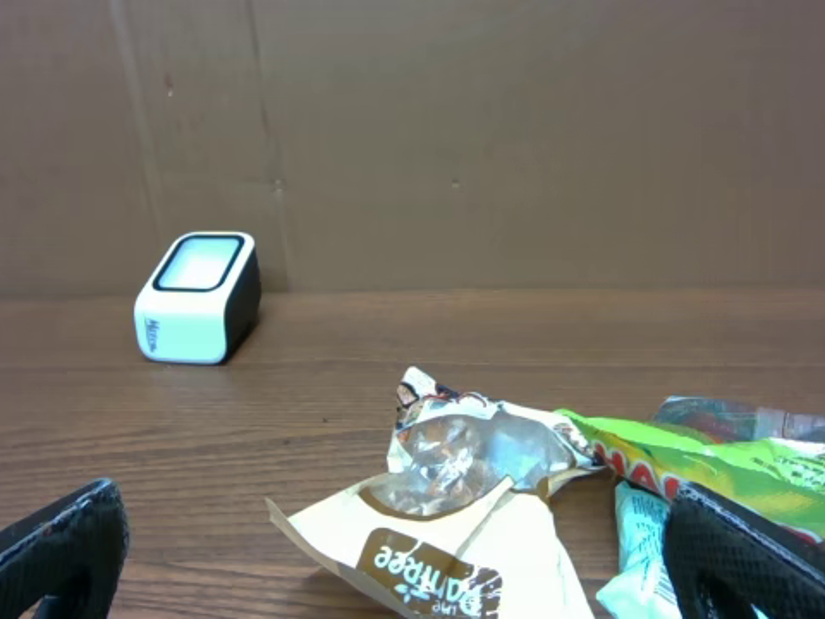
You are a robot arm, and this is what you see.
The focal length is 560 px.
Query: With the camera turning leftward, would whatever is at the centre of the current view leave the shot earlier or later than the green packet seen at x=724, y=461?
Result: Later
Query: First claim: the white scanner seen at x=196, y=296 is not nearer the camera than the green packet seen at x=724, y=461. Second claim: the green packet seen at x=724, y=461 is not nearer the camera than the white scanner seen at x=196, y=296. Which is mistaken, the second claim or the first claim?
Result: The second claim
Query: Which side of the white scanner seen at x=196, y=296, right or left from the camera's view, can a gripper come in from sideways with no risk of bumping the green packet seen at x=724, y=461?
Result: Left
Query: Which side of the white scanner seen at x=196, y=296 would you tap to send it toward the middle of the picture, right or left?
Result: Left
